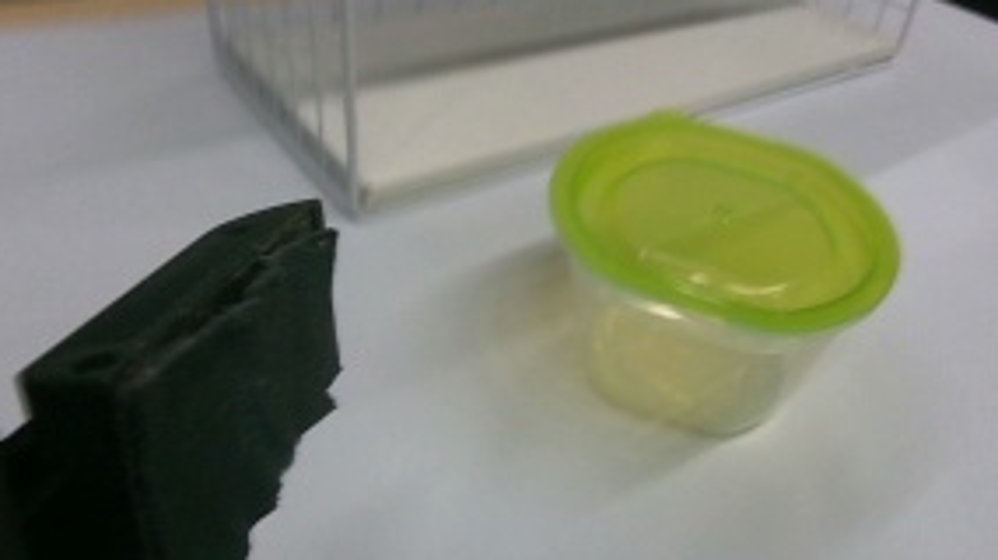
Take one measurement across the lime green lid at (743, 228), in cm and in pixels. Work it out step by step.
Real size ≈ 9.7 cm
Opposite edges: (553, 174), (893, 272)
Apparent size = √((893 - 553)² + (272 - 174)²) = 354 px
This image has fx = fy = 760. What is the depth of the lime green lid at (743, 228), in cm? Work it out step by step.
Depth = focal length × real size / apparent size = 760 × 9.7 / 354 = 20.8 cm
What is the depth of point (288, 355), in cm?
7.7
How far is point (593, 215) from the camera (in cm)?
21.0
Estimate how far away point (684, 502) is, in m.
0.211
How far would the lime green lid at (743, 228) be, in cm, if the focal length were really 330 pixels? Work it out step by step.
Depth = focal length × real size / apparent size = 330 × 9.7 / 354 = 9.0 cm
